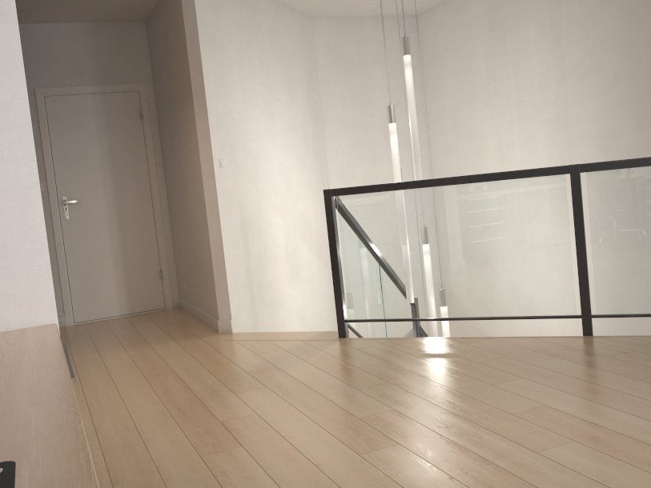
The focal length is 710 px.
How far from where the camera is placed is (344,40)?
729 centimetres

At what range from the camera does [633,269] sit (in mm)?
4078

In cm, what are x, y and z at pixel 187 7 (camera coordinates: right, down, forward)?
(-100, -172, 512)

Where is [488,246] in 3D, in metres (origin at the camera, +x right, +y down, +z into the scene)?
(0.99, 0.01, 4.37)

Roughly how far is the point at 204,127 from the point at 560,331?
3.49 m

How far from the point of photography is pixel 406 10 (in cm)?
728

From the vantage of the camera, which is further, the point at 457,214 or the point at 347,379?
the point at 457,214

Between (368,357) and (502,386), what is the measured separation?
0.98m

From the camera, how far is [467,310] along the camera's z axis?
14.6 ft

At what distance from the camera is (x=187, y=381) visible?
4087 millimetres

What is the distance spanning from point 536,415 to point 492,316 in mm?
1440

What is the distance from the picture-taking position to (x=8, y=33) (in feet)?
6.33

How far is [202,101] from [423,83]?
10.7ft

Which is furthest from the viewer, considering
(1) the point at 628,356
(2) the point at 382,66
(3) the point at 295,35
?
(2) the point at 382,66

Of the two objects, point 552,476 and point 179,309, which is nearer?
point 552,476

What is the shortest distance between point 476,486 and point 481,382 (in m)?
1.16

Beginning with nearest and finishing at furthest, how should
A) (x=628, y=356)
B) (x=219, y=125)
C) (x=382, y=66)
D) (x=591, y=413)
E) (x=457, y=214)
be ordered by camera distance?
(x=591, y=413) < (x=628, y=356) < (x=457, y=214) < (x=219, y=125) < (x=382, y=66)

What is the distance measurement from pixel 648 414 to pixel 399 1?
198 inches

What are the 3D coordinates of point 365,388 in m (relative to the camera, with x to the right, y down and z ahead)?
(0.20, 0.73, 3.61)

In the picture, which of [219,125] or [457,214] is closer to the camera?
[457,214]

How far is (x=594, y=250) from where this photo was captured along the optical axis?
13.6 ft

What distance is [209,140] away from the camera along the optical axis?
5.19 metres

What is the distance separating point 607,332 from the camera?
572 cm
